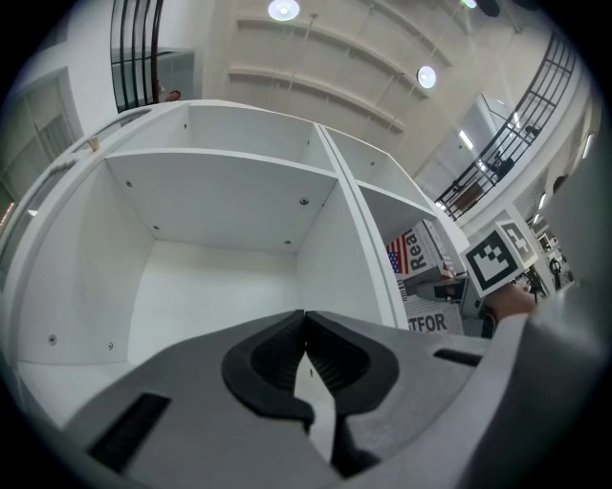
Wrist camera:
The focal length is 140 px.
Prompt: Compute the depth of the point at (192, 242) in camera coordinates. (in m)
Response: Around 0.302m

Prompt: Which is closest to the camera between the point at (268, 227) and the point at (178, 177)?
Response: The point at (178, 177)

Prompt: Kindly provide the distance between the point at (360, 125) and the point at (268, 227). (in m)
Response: Around 5.079m

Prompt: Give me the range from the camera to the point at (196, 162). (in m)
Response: Around 0.154m

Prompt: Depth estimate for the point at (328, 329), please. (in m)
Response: Around 0.079m

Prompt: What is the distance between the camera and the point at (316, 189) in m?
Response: Around 0.215m

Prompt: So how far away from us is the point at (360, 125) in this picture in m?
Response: Around 3.528m

